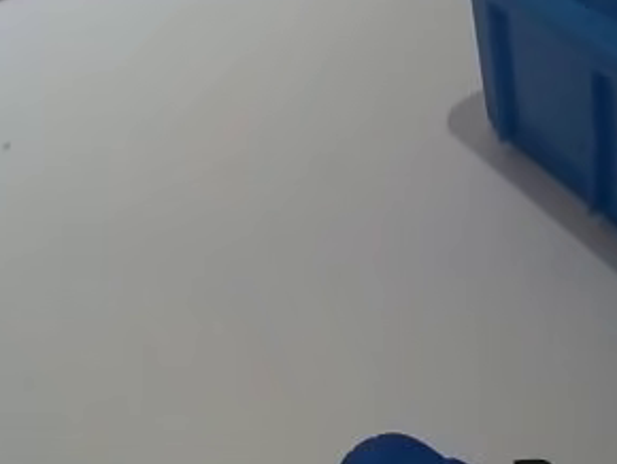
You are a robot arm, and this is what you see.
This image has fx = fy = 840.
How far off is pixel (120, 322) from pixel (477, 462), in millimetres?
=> Approx. 113 mm
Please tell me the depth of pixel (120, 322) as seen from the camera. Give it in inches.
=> Approx. 10.0 in
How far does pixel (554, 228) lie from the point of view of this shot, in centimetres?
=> Approx. 24.5 cm
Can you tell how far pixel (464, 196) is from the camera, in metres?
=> Approx. 0.263 m
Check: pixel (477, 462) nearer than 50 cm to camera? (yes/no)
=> Yes
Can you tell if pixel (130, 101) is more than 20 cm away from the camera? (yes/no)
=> Yes
